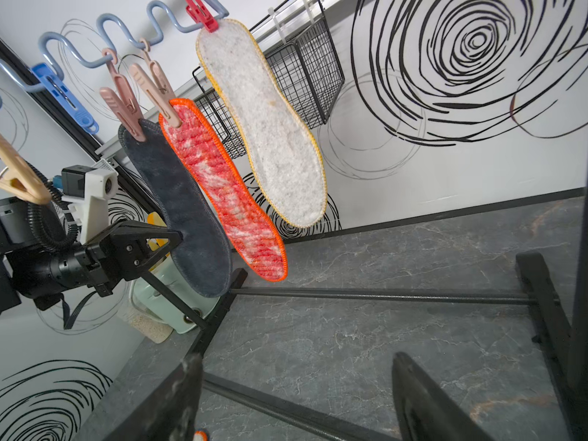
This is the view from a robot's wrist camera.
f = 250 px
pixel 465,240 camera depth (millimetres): 406
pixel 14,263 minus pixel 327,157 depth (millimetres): -231
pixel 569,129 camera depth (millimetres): 367
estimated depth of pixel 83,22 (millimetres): 502
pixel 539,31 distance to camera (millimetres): 321
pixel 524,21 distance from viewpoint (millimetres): 319
